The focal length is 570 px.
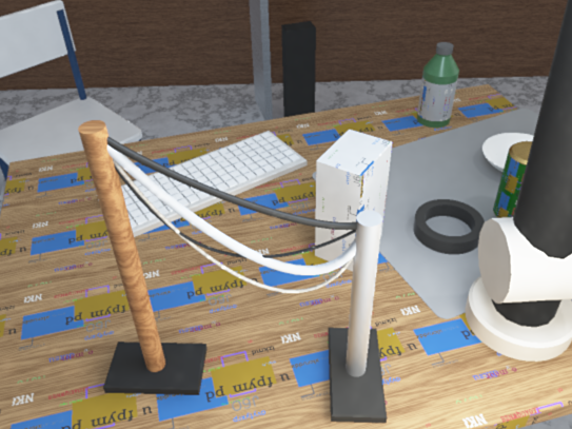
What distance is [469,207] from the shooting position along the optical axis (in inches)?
36.18

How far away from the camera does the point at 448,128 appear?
1.150 m

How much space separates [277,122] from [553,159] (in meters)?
0.674

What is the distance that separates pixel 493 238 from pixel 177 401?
427mm

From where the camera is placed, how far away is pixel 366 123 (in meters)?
1.170

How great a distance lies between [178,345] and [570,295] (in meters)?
0.476

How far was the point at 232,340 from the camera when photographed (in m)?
0.756

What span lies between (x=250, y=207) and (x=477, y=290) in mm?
383

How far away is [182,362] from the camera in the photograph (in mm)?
714

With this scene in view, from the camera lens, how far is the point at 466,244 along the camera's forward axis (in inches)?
33.85

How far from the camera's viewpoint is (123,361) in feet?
2.349

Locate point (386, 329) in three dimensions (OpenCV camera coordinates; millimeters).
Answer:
(133, 153, 767)

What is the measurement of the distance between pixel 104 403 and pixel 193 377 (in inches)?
4.34

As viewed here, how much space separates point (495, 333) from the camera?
71.8 cm

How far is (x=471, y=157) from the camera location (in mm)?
1067

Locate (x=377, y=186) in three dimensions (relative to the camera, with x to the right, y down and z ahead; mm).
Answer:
(128, -40, 803)

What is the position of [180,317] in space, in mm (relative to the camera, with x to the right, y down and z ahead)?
(-146, 143, 787)

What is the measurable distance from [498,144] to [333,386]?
613 mm
